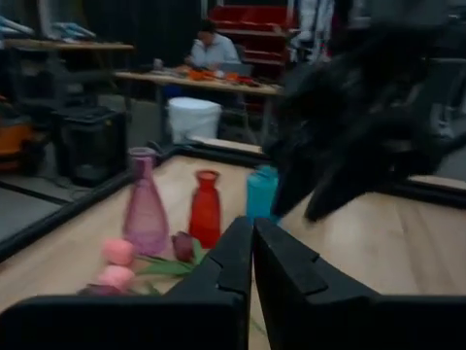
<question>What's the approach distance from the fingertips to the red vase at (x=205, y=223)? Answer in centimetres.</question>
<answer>31.1 centimetres from the fingertips.</answer>
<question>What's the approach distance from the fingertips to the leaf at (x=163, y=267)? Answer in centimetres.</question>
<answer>25.2 centimetres from the fingertips.</answer>
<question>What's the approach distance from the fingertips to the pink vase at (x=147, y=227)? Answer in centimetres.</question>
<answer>29.1 centimetres from the fingertips.</answer>
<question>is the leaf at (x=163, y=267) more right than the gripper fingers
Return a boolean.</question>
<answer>false</answer>
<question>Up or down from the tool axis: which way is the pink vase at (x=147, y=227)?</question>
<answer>It's down.</answer>
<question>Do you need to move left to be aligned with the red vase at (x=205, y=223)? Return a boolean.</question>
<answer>true</answer>
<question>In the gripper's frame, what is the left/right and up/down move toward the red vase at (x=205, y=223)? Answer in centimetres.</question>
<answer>Go 4.0 centimetres left and 16.2 centimetres down.</answer>
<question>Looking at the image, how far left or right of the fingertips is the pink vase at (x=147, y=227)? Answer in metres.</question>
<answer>0.120 metres left.</answer>
